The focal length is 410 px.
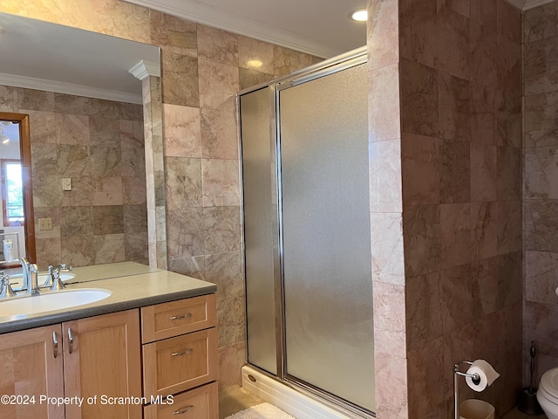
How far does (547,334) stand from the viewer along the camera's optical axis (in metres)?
2.29

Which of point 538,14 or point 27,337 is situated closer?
point 27,337

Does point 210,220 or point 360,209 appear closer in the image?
point 360,209

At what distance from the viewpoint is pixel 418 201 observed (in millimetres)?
1643

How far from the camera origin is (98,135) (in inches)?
82.7

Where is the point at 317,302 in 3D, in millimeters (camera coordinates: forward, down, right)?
(2178, 498, 208)

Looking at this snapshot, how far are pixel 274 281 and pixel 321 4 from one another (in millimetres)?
1658

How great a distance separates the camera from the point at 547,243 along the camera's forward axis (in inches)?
89.2

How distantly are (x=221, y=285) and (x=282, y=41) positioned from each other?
170 cm

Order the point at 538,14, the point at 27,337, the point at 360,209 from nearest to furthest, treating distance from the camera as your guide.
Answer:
the point at 27,337 → the point at 360,209 → the point at 538,14

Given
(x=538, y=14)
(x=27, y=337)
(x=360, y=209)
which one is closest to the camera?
(x=27, y=337)

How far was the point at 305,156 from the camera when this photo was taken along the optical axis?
221 cm

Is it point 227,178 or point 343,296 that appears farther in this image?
point 227,178

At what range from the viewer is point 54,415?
4.95ft

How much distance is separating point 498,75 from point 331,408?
1945mm

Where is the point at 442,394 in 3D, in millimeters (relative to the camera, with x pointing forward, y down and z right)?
(1771, 804, 713)

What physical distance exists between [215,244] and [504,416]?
1885mm

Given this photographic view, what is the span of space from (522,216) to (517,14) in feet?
3.76

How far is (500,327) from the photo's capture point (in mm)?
2176

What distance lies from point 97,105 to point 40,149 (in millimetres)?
361

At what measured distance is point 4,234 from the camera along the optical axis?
1814 mm

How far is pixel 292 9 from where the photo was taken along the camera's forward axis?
95.0 inches

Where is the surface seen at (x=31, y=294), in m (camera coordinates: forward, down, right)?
(1.82, 0.38, -1.11)
